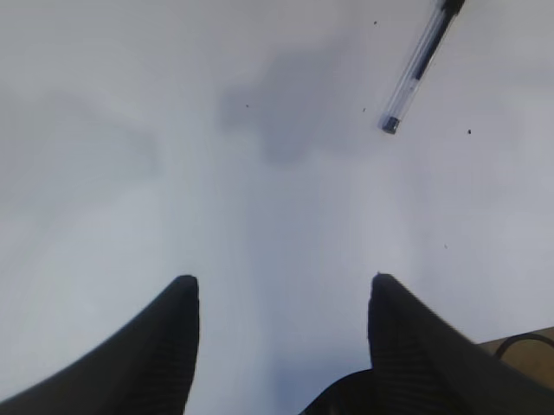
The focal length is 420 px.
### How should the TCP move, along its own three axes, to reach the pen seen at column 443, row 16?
right: 0.100 m, up: 0.079 m and forward: 0.188 m

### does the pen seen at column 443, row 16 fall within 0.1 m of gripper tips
nope

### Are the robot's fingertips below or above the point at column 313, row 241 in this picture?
below

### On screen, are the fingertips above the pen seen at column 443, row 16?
nope

